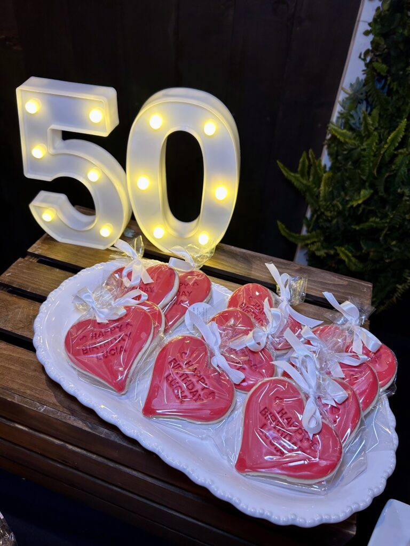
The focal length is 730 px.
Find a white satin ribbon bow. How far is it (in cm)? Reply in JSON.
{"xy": [310, 383], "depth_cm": 64.1}
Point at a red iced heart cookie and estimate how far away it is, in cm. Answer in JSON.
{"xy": [284, 436], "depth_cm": 61.7}
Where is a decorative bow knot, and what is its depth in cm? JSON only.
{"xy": [108, 303], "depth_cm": 70.7}
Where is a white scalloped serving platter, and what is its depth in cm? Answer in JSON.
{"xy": [191, 447], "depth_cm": 63.5}
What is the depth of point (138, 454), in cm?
65.1
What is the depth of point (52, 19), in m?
0.891
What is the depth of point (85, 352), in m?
0.673
